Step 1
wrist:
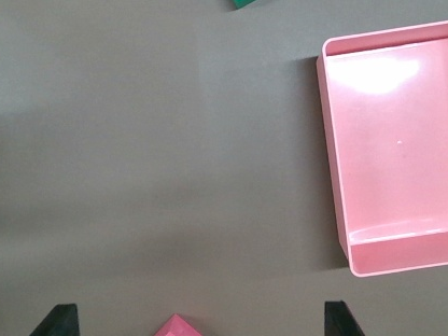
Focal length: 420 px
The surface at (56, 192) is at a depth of 67 cm.
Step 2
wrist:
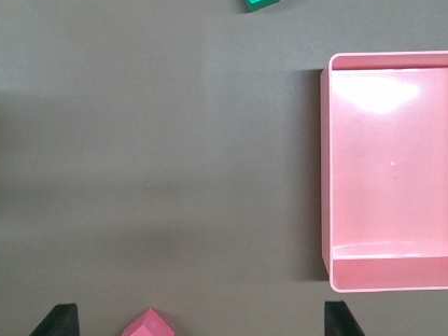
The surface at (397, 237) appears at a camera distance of 66 cm.
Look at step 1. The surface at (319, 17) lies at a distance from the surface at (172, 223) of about 39 cm.
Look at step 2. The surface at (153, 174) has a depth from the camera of 66 cm.
